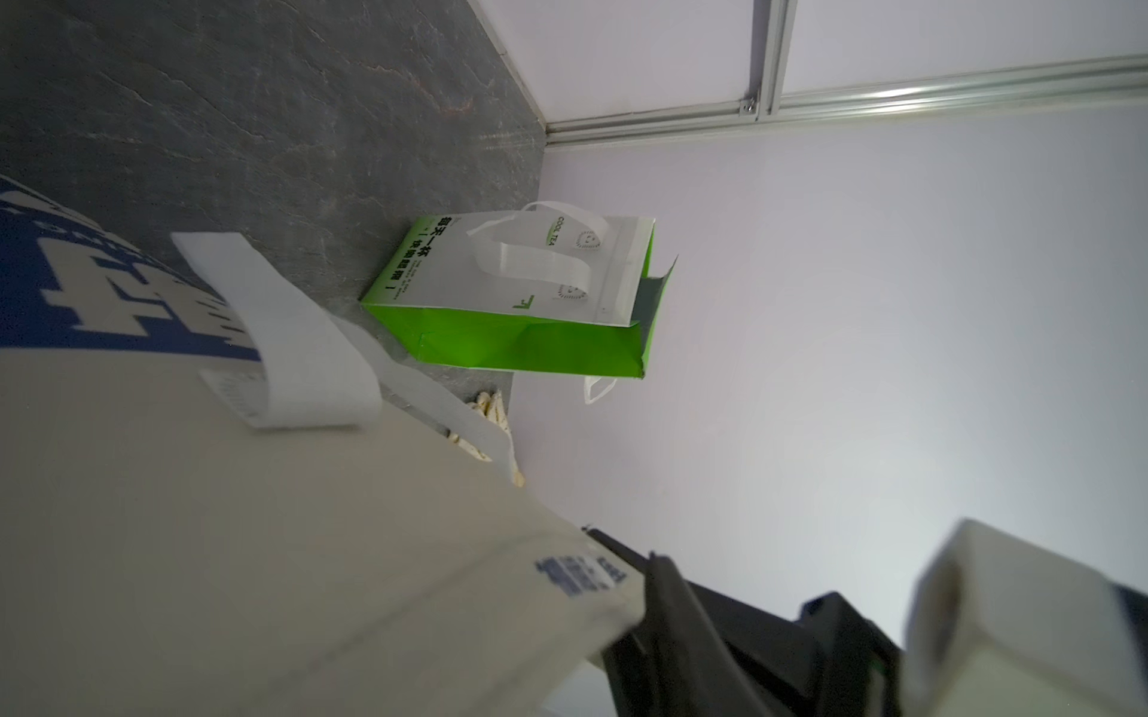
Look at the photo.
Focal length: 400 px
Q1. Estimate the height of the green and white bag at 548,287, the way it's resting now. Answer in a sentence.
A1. Its top is 272 mm up.

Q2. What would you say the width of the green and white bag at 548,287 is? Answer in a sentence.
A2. I'd say 141 mm.

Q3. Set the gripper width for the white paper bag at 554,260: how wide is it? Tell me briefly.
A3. Roughly 88 mm.

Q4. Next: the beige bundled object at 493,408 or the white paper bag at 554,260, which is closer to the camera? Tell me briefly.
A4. the white paper bag

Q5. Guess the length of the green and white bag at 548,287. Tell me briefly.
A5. Looks like 275 mm.

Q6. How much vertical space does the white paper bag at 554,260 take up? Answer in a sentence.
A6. Its top is 263 mm up.

